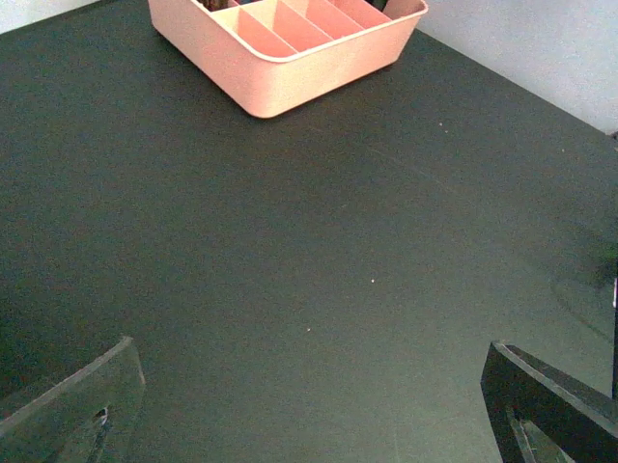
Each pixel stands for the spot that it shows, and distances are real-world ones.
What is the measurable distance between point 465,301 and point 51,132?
1.390ft

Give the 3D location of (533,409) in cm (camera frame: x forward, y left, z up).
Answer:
(7.5, -4.5, -3.5)

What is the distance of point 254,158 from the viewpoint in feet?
1.297

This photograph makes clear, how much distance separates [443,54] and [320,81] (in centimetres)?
30.2

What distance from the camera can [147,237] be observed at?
31.8 centimetres

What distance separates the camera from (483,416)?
0.304 meters

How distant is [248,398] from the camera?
0.270 metres

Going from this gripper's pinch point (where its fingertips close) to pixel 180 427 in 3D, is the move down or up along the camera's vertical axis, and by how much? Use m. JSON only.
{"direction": "down", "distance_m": 0.096}

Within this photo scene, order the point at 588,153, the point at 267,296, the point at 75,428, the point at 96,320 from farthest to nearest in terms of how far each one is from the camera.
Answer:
the point at 588,153, the point at 267,296, the point at 96,320, the point at 75,428

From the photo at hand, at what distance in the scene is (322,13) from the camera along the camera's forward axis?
497 mm

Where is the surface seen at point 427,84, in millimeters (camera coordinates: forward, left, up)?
(561, -175, 223)

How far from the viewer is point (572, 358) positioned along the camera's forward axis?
356 mm

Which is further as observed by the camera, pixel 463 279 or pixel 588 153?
pixel 588 153

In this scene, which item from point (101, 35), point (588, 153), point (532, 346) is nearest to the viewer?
point (532, 346)

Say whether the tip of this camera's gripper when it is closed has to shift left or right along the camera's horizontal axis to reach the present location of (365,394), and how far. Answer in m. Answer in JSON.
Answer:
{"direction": "right", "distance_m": 0.042}

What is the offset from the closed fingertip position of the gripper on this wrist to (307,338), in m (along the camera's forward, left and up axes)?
(0.209, 0.002, -0.050)

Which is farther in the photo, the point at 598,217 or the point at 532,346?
the point at 598,217

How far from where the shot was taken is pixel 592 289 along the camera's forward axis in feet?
1.350

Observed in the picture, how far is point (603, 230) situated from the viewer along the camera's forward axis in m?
0.474

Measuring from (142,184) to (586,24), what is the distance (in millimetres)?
652

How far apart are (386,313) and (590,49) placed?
550 mm

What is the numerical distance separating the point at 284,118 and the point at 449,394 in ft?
1.086

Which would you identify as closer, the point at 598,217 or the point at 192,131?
the point at 192,131

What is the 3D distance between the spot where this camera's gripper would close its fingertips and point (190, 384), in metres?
0.203

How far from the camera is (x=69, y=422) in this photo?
0.069 metres

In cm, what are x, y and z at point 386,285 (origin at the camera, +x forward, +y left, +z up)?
(35.0, -7.1, -4.8)

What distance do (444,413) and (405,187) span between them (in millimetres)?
234
